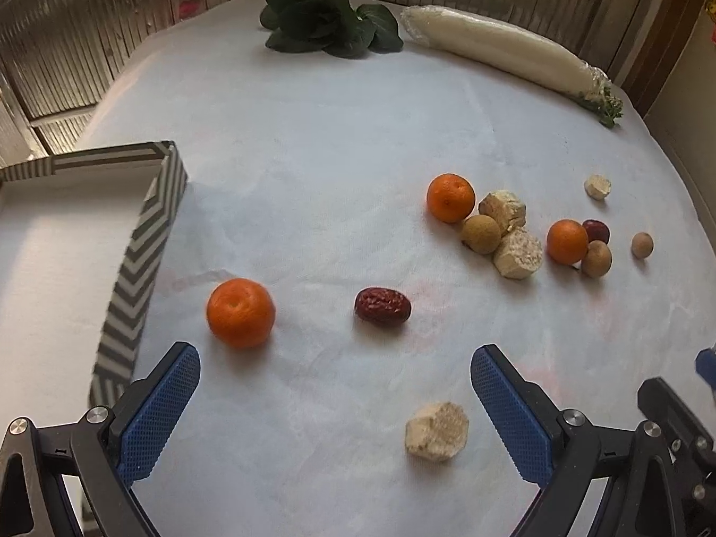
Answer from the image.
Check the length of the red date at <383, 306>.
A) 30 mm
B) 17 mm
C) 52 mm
A
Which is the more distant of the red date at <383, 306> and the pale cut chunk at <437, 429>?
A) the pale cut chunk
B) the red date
B
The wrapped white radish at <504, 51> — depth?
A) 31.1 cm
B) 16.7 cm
A
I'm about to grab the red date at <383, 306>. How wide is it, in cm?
2.0 cm
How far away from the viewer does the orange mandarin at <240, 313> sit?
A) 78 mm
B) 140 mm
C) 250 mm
B
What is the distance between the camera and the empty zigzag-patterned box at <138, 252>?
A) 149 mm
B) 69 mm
A
